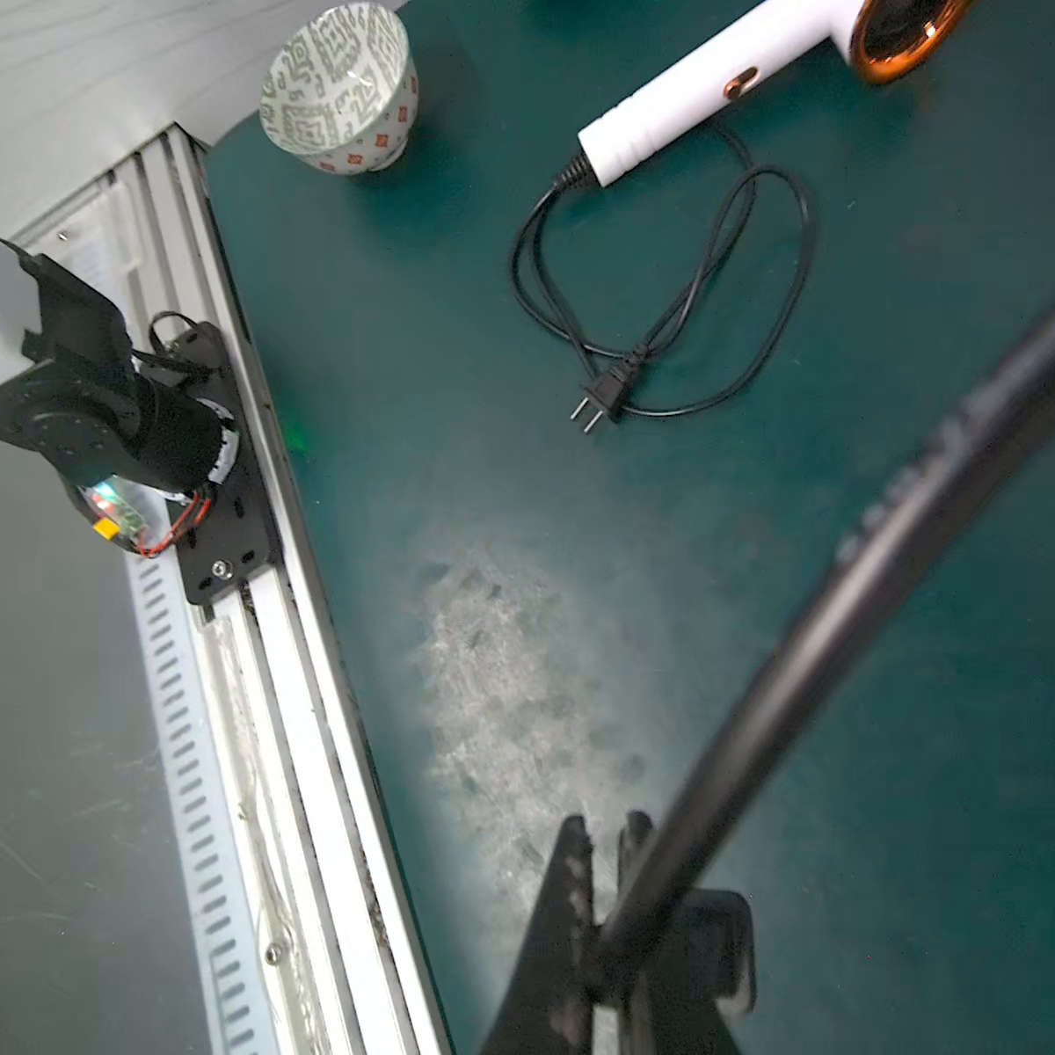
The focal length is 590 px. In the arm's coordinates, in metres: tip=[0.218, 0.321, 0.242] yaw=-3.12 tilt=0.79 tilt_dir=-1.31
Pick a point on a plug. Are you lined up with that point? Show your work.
Plug: pixel (608, 389)
Where the gripper would land if lowered straight down: (696, 757)
Offset right in the image ≈ -0.044 m
Offset up in the image ≈ 0.195 m
Image right, in the arm's axes = (cos(yaw), sin(yaw)) = (cos(-3.12), sin(-3.12)) = (-1.000, -0.022)
Image up, in the arm's axes = (-sin(yaw), cos(yaw)) = (0.022, -1.000)
Move = offset right × image right + offset up × image up = -0.044 × (-1.000, -0.022) + 0.195 × (0.022, -1.000) = (0.048, -0.194) m
New position = tip + move = (0.218, 0.321) + (0.048, -0.194) = (0.266, 0.127) m
Distance to move = √(0.048² + (-0.194)²) = 0.200 m
Lined up (within 0.02 m)? 0.200 ≥ 0.02, so no
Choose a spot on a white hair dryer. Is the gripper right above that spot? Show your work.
White hair dryer: pixel (667, 112)
Where the gripper would land if lowered straight down: (696, 757)
Offset right in the image ≈ -0.002 m
Offset up in the image ≈ 0.366 m
Image right, in the arm's axes = (cos(yaw), sin(yaw)) = (cos(-3.12), sin(-3.12)) = (-1.000, -0.022)
Image up, in the arm's axes = (-sin(yaw), cos(yaw)) = (0.022, -1.000)
Move = offset right × image right + offset up × image up = -0.002 × (-1.000, -0.022) + 0.366 × (0.022, -1.000) = (0.010, -0.366) m
New position = tip + move = (0.218, 0.321) + (0.010, -0.366) = (0.228, -0.045) m
Distance to move = √(0.010² + (-0.366)²) = 0.366 m
Lined up (within 0.02 m)? 0.366 ≥ 0.02, so no
